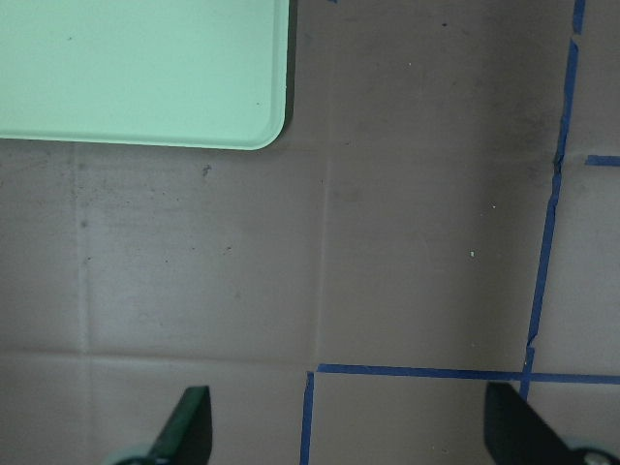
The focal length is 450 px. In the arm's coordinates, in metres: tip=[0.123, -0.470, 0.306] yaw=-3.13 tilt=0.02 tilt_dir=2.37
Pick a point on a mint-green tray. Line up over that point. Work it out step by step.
Mint-green tray: at (188, 73)
Going straight down, the gripper lands at: (322, 255)
Error right in the image ~ -0.125 m
Error up in the image ~ 0.181 m
Image right, in the arm's axes = (cos(yaw), sin(yaw)) = (cos(-3.13), sin(-3.13)) = (-1.000, -0.012)
Image up, in the arm's axes = (-sin(yaw), cos(yaw)) = (0.012, -1.000)
Move = error right * image right + error up * image up = -0.125 * (-1.000, -0.012) + 0.181 * (0.012, -1.000) = (0.127, -0.179) m
Goal = tip + move = (0.123, -0.470) + (0.127, -0.179) = (0.250, -0.649) m
Distance to move = sqrt(0.127**2 + (-0.179)**2) = 0.219 m
Lined up to begin with (within 0.02 m)? 0.219 >= 0.02, so no
